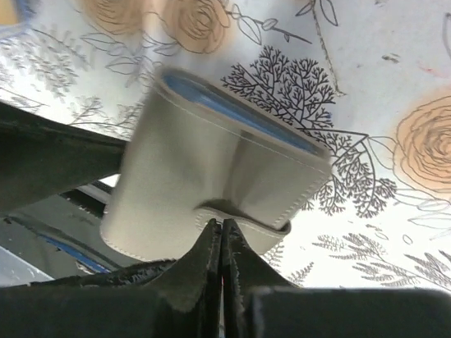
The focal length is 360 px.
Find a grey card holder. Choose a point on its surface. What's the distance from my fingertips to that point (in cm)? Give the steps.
Where the fingertips would meet: pixel (222, 227), depth ~ 14.9 cm
Grey card holder: pixel (219, 163), depth ~ 13.8 cm
Ahead = object depth - fingertip depth = 13.8 - 14.9 = -1.1 cm
Right of the fingertips ~ -0.1 cm
Down from the fingertips ~ -2.6 cm
Distance = sqrt(ahead**2 + right**2 + down**2) = sqrt((-1.1)**2 + (-0.1)**2 + (-2.6)**2) = 2.8 cm
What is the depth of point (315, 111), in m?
0.138
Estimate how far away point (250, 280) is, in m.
0.084
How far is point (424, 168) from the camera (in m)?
0.132
